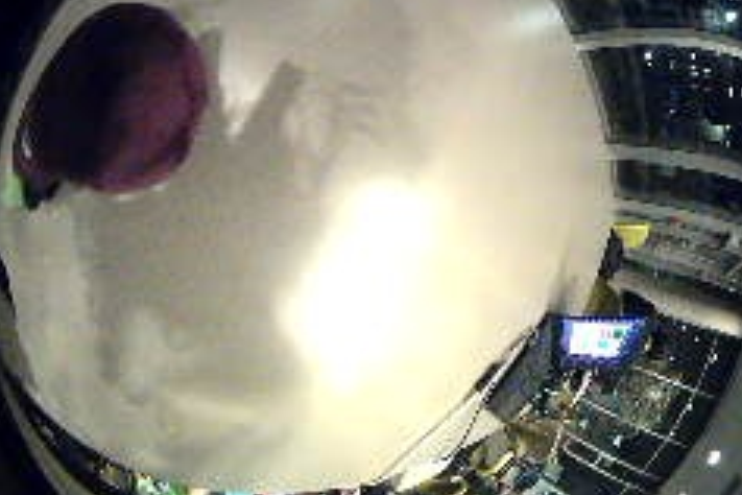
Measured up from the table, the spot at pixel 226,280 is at 0.000 meters.
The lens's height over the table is 0.160 meters.
